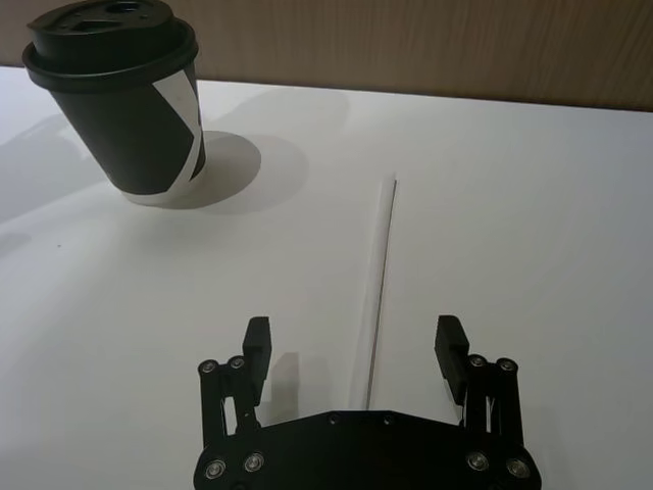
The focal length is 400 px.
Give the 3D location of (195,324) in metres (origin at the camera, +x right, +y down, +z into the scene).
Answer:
(-0.071, 0.042, 0.213)

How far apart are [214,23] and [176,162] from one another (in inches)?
6.98

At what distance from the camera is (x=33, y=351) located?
200mm

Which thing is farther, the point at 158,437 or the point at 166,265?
the point at 166,265

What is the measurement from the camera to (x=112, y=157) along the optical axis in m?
0.237

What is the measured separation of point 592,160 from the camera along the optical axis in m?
0.314

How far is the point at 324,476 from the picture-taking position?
99 mm

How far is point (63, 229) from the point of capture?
0.845ft

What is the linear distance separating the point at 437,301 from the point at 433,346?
1.13 inches

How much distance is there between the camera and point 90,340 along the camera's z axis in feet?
0.671

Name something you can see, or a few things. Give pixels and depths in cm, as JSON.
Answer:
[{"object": "straw", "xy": [380, 265], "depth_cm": 24.1}]

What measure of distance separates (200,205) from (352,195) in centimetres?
10.5

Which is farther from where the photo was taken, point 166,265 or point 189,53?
point 166,265

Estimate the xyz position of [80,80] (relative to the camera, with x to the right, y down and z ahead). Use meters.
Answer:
(-0.122, -0.081, 0.195)

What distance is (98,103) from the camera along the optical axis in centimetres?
20.4

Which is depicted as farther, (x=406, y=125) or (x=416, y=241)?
(x=406, y=125)

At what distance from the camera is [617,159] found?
12.44 inches
